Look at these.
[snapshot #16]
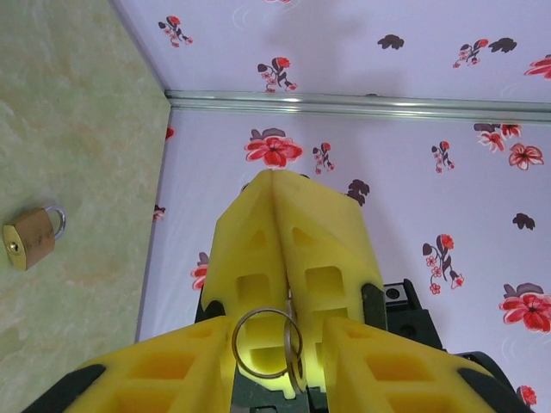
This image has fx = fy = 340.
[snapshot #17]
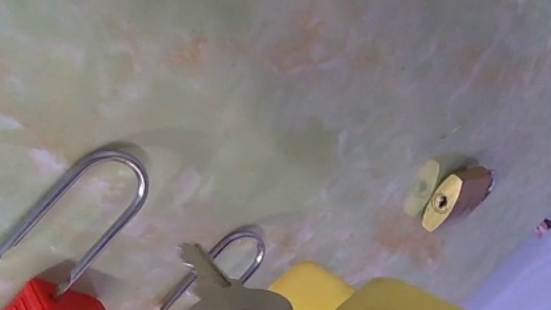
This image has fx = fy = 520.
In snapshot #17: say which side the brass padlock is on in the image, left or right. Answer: Right
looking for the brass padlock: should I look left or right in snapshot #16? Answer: Left
